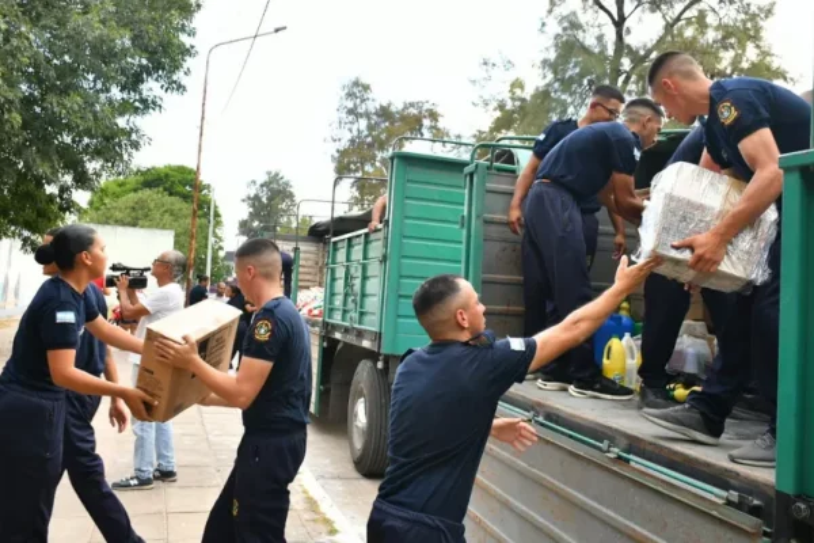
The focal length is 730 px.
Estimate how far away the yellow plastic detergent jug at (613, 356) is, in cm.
349.2
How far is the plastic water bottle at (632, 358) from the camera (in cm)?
353.3
